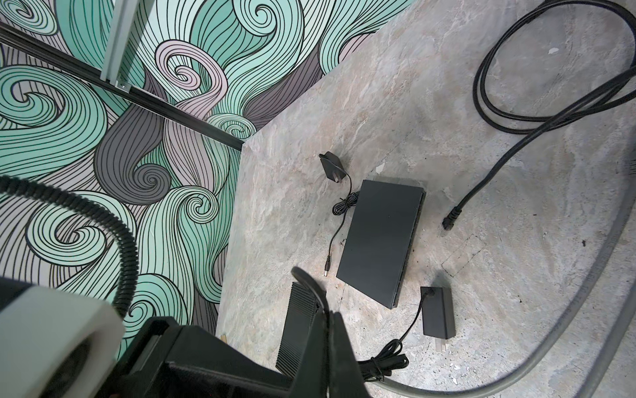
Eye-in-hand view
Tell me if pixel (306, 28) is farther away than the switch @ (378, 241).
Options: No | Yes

Yes

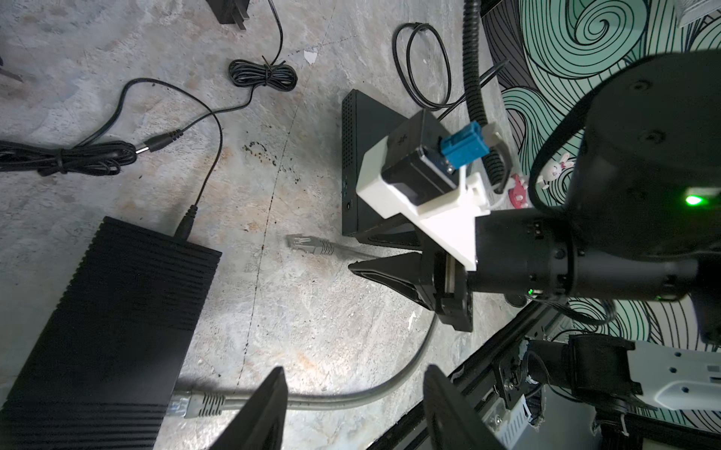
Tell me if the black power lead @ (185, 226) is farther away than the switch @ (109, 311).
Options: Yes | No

Yes

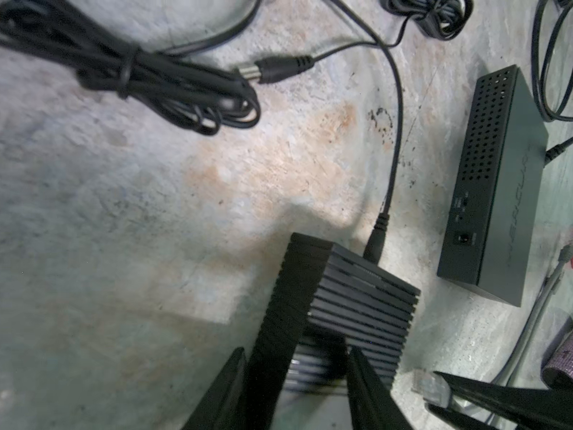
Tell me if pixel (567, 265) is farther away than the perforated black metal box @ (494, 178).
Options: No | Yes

Yes

